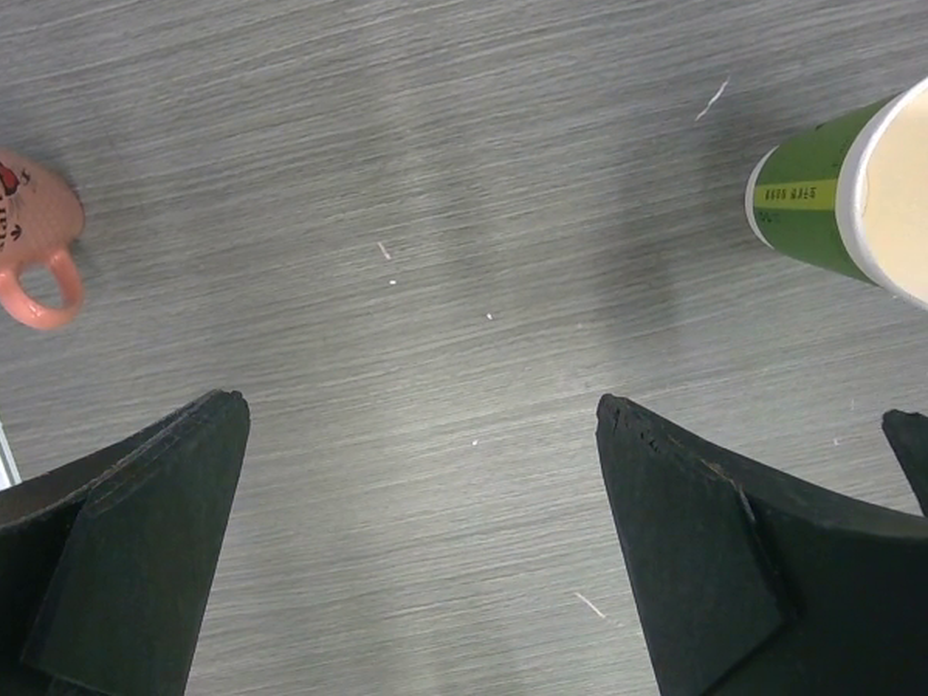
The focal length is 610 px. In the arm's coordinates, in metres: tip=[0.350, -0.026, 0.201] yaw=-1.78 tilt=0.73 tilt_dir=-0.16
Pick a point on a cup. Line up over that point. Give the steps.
Cup: pixel (10, 216)
Going straight down, the gripper lands at: (437, 309)
Gap right in the picture ≈ -0.180 m
Gap up in the picture ≈ 0.049 m
Picture right, in the arm's axes = (cos(yaw), sin(yaw)) = (cos(-1.78), sin(-1.78)) = (-0.208, -0.978)
Picture up, in the arm's axes = (-sin(yaw), cos(yaw)) = (0.978, -0.208)
Move = gap right × picture right + gap up × picture up = -0.180 × (-0.208, -0.978) + 0.049 × (0.978, -0.208) = (0.085, 0.166) m
New position = tip + move = (0.350, -0.026) + (0.085, 0.166) = (0.435, 0.140) m
Length of the move = √(0.085² + 0.166²) = 0.186 m
Lined up before moving (within 0.02 m)? 0.186 ≥ 0.02, so no
